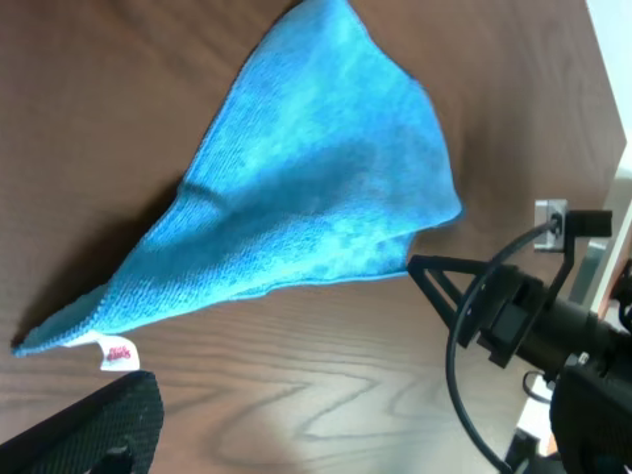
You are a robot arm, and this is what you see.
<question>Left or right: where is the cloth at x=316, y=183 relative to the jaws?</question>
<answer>Left.</answer>
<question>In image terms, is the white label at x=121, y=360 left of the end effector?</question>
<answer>Yep.</answer>
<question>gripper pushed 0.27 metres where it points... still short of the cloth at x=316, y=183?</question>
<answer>Nope.</answer>
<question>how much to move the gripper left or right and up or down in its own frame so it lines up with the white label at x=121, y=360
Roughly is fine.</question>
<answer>Left by 0.11 metres and down by 0.07 metres.</answer>
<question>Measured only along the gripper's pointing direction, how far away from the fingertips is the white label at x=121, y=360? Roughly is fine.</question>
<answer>0.09 metres.</answer>
